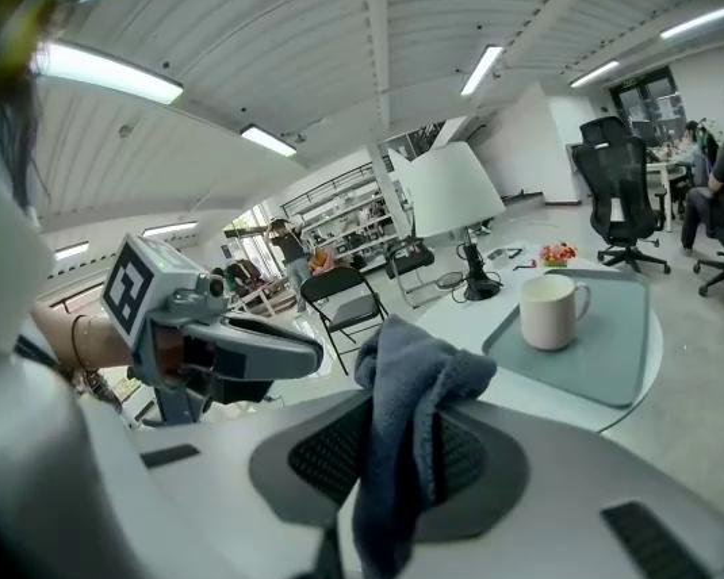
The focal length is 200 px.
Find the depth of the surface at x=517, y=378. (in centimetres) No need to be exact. Roughly 22 centimetres from the viewpoint.
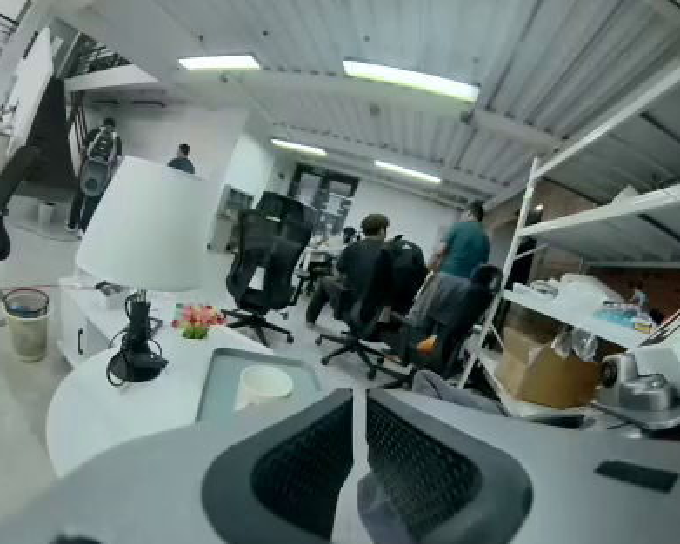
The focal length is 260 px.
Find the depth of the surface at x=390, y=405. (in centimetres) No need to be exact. Roughly 10 centimetres from the viewpoint.
